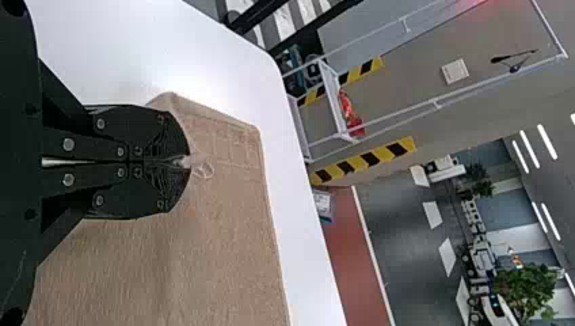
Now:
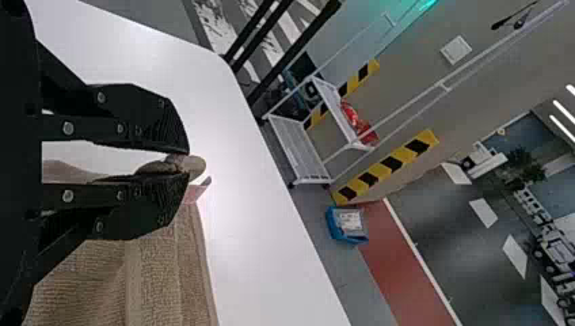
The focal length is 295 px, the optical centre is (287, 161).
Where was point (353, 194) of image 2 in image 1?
[328, 178]
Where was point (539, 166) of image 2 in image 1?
[489, 183]
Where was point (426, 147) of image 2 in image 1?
[404, 152]
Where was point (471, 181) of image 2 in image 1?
[429, 184]
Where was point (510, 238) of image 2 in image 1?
[447, 241]
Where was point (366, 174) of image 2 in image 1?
[345, 163]
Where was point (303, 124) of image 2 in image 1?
[297, 101]
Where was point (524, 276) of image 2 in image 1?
[448, 274]
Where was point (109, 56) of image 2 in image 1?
[205, 61]
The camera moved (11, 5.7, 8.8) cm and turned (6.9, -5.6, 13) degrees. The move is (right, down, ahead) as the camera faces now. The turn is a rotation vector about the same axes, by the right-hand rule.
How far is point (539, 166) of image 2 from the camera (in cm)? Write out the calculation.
In image 1: (489, 183)
Lens distortion: small
Without the rotation = (489, 183) rotated by (-6.9, 5.6, -13) degrees = (540, 168)
Shift in y = 168 - 166 = 2 px, too small to triangulate
Depth: about 1068.0 cm
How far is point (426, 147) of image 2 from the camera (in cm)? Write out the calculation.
In image 1: (404, 152)
Lens distortion: small
Without the rotation = (404, 152) rotated by (-6.9, 5.6, -13) degrees = (437, 157)
Shift in x = 437 - 426 = 11 px
Pixels from centre = 437 - 287 = 150 px
Depth = (focal length * move right - pixels from centre * move ahead) / shift = (295 * 11 - 150 * 8.8) / 11 = (3245 - 1320) / 11 = 1925 / 11 = 175.0 cm
